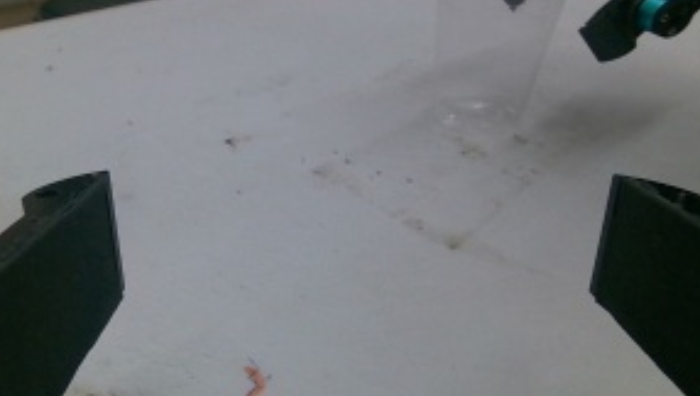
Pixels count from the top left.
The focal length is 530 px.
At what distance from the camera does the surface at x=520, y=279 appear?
roughly 192 millimeters
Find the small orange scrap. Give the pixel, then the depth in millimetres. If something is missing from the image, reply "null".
x=255, y=382, 149 millimeters
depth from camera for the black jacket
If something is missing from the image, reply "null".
null
